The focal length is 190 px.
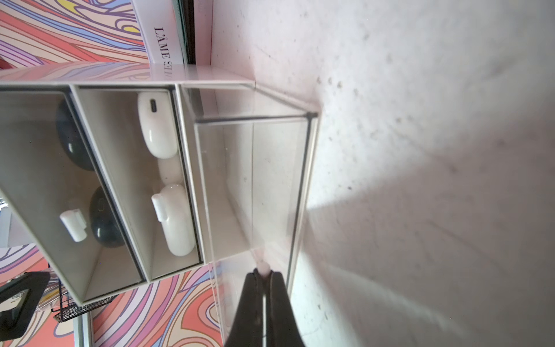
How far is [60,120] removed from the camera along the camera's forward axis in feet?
0.385

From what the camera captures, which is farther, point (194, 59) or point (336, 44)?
point (194, 59)

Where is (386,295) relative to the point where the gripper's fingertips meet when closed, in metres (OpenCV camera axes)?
(0.036, -0.015, -0.035)

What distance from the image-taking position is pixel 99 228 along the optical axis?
0.150m

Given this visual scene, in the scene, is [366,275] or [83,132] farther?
[83,132]

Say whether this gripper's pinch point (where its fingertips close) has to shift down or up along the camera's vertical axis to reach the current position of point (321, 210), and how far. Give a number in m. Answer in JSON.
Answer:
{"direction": "up", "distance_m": 0.035}

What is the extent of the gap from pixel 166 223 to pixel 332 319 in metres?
0.137

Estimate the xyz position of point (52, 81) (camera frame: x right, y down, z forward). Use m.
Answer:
(-0.109, -0.043, 0.098)

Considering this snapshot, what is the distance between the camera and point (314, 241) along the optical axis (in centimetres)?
9.5

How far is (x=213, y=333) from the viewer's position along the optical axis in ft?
2.014

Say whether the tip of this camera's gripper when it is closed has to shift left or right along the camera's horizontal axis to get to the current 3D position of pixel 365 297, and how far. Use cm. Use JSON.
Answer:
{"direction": "right", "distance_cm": 3.4}

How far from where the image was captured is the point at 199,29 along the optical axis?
0.719ft

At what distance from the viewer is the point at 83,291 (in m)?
0.153

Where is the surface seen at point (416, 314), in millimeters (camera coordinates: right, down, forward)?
(40, 36, 53)

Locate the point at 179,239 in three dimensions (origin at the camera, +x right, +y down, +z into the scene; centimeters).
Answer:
(-7.8, 5.4, 17.1)

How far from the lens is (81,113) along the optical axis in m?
0.101

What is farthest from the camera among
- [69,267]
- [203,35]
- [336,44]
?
[203,35]

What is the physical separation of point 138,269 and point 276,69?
183mm

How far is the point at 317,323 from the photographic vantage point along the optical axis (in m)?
0.104

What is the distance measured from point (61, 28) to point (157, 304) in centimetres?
69.6

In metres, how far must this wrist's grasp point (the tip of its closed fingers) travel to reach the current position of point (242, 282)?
0.163

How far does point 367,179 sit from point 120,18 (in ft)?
2.027

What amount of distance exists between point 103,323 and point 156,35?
700 millimetres

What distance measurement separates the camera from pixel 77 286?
0.148m

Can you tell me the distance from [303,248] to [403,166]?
0.232 feet

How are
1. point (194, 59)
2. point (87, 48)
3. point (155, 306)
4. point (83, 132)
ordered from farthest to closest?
point (155, 306) → point (87, 48) → point (194, 59) → point (83, 132)

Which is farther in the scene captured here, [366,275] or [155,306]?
[155,306]
